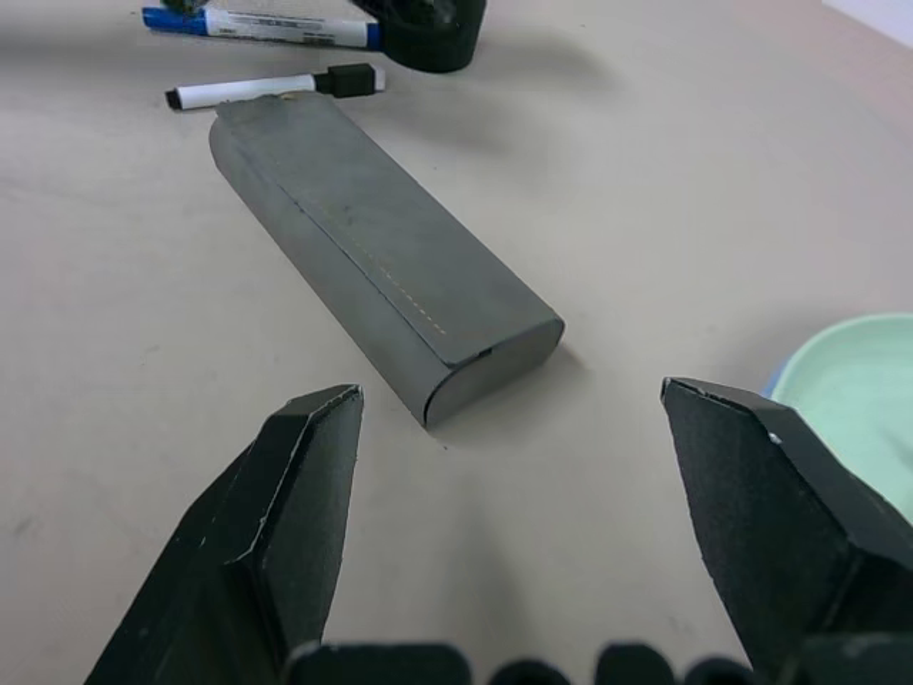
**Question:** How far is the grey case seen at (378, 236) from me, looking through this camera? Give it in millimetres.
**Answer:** It's 174 millimetres away.

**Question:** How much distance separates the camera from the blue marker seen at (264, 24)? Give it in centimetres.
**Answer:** 28.6 centimetres or so.

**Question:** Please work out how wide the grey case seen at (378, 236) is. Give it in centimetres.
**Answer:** It measures about 5.1 centimetres.

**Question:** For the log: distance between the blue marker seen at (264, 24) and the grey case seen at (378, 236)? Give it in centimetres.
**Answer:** Best guess: 18.7 centimetres.

